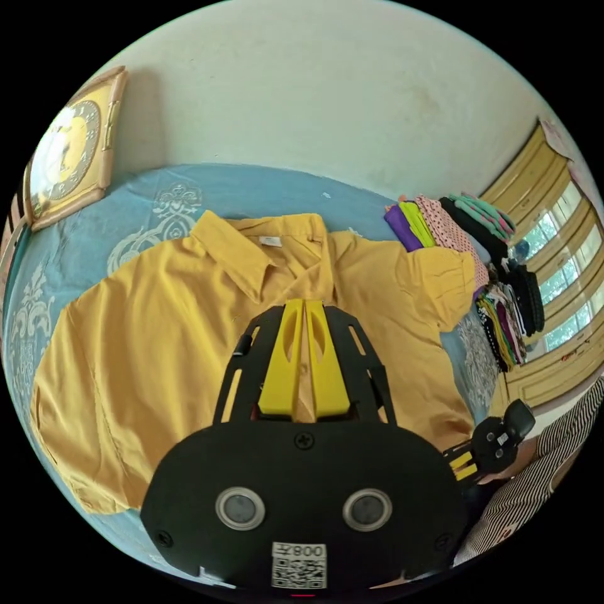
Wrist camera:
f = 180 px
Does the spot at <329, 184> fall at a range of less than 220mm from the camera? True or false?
false

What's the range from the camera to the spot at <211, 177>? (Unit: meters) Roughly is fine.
0.35m.

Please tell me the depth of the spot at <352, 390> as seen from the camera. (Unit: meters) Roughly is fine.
The camera is 0.07m from the spot at <352, 390>.

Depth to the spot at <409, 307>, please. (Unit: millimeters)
Approximately 367mm.

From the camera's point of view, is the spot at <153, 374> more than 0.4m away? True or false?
false

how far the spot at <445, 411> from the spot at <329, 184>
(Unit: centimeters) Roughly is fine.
Close to 73cm.

